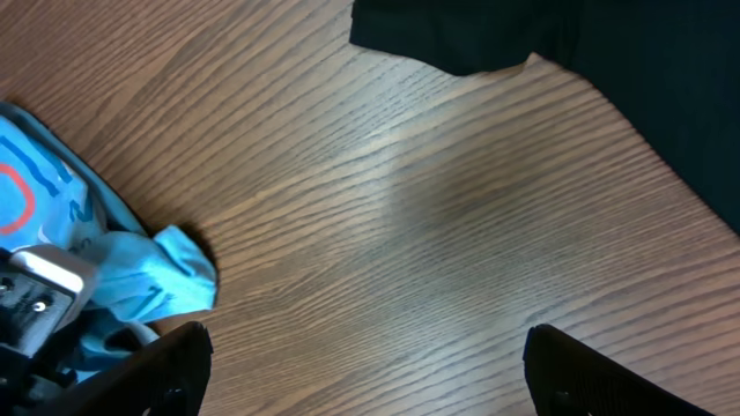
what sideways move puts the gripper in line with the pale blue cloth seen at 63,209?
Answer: To line the gripper up with the pale blue cloth seen at 63,209, it needs to move 0.246 m to the left.
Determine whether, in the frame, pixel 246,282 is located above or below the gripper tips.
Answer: In the frame, pixel 246,282 is above the gripper tips.
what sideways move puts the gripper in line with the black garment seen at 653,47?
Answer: To line the gripper up with the black garment seen at 653,47, it needs to move 0.165 m to the right.
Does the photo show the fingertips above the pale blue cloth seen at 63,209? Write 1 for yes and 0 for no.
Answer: 0.
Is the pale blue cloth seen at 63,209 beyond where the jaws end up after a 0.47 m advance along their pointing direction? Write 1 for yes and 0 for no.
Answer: 0
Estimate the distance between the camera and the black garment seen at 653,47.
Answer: The black garment seen at 653,47 is at a depth of 0.214 m.
